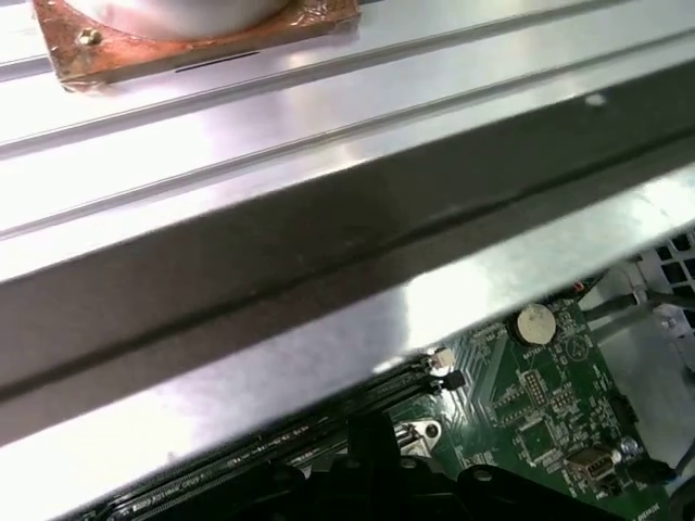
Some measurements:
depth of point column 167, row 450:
33 millimeters
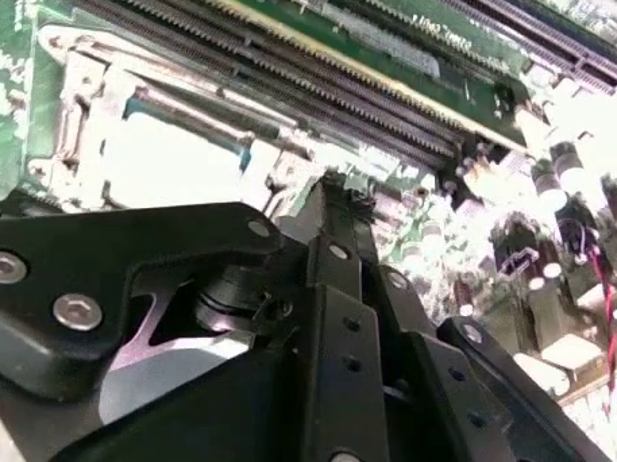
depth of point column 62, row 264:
77 millimeters
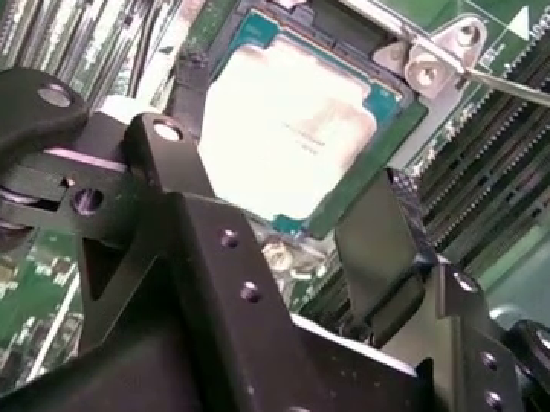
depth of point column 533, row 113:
164 millimeters
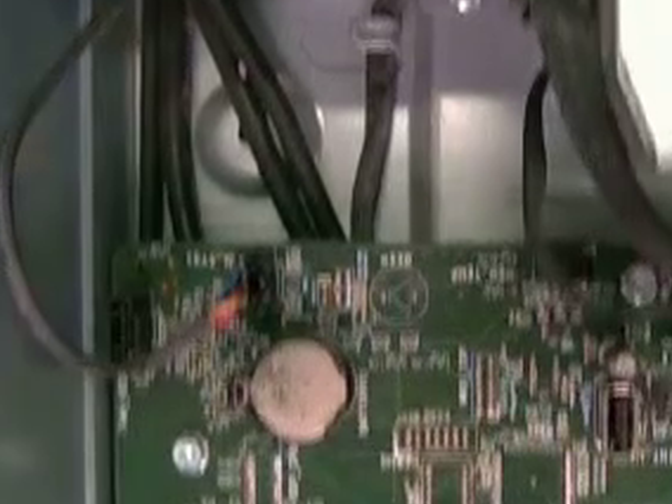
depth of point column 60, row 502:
190 millimeters
